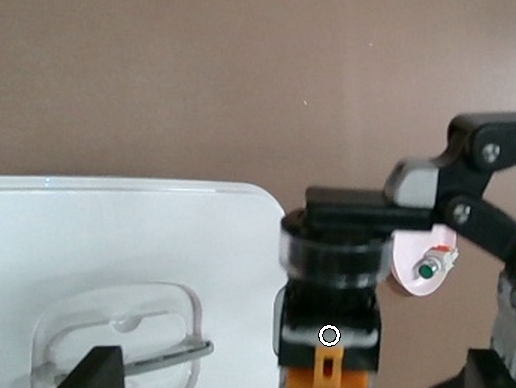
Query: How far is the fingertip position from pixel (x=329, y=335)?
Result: 0.017 meters
